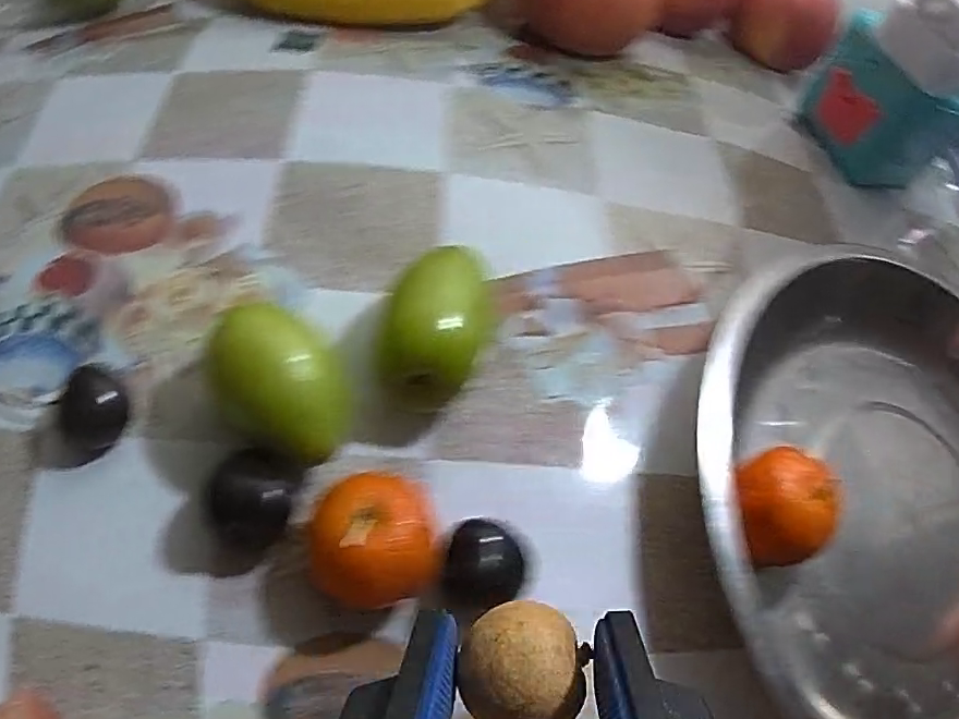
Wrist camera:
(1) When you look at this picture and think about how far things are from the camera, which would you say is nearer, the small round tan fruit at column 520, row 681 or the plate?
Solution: the small round tan fruit
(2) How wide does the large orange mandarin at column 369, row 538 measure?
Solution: about 3.4 centimetres
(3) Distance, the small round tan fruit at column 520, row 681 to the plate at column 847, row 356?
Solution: about 22.8 centimetres
